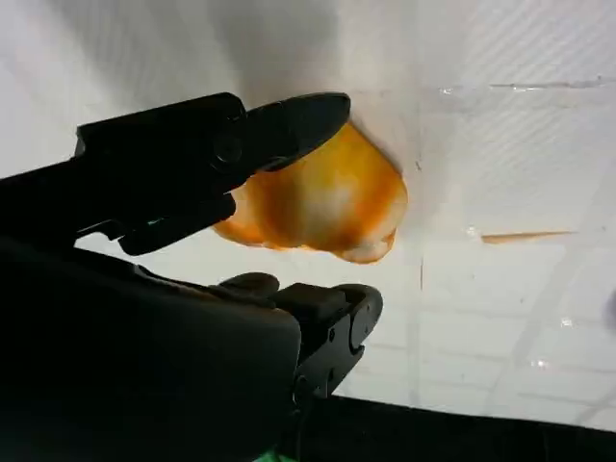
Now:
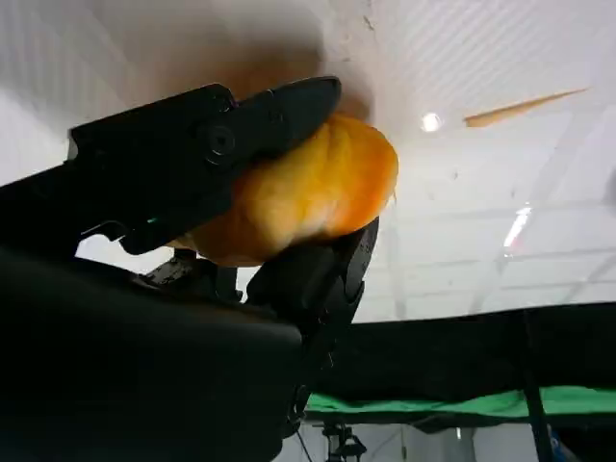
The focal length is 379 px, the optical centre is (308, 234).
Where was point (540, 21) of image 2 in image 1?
[536, 182]
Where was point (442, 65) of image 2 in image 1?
[466, 197]
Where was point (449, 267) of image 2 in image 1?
[463, 359]
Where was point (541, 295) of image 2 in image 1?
[553, 409]
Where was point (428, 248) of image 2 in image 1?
[445, 337]
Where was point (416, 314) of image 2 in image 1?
[428, 403]
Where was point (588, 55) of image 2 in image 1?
[573, 208]
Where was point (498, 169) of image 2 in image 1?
[508, 279]
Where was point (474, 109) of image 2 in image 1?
[488, 230]
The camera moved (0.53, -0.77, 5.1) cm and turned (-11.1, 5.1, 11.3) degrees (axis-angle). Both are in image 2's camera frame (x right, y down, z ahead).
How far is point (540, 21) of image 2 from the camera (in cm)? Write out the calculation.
In image 1: (536, 182)
Lens distortion: small
Corrected for the turn = (536, 182) rotated by (11.1, -5.1, -11.3) degrees = (482, 67)
Shift in x = 482 − 540 = -58 px
Pixels from centre = 482 − 308 = 174 px
Depth = (focal length × move right − pixels from centre × move ahead) / shift = (379 × 0.53 − 174 × 5.1) / (-58) = (200.87 − 887.4) / (-58) = -686.53 / (-58) = 11.8 cm
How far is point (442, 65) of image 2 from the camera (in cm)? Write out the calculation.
In image 1: (466, 197)
Lens distortion: small
Corrected for the turn = (466, 197) rotated by (11.1, -5.1, -11.3) degrees = (416, 95)
Shift in y = 95 − 65 = 30 px
Pixels from centre = 95 − 234 = -139 px
Depth = (focal length × move down − pixels from centre × move ahead) / shift = (379 × (-0.77) − (-139) × 5.1) / 30 = (-291.83 − (-708.9)) / 30 = 417.07 / 30 = 13.9 cm
